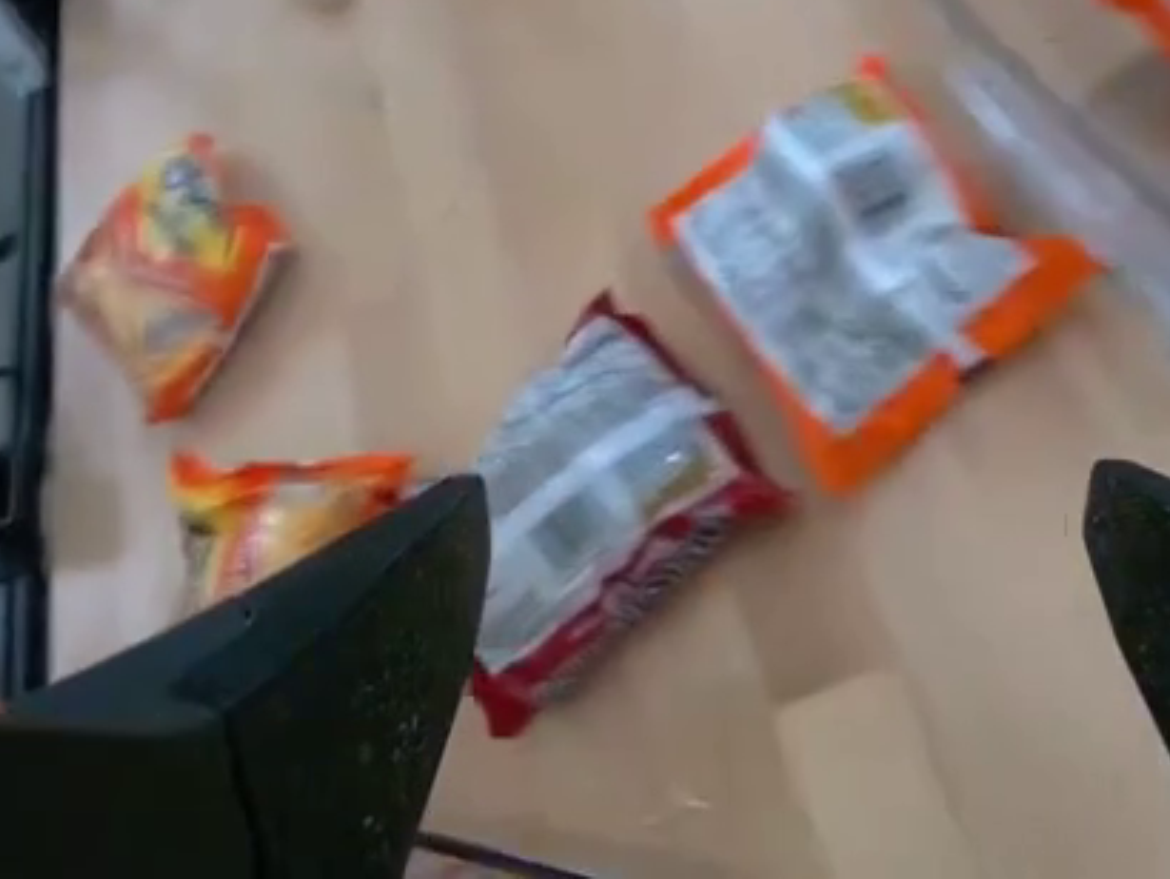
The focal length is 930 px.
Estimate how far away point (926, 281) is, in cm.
32.8
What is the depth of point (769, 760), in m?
0.311
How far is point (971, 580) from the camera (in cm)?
31.1
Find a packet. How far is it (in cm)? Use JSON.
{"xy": [868, 278], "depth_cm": 33.6}
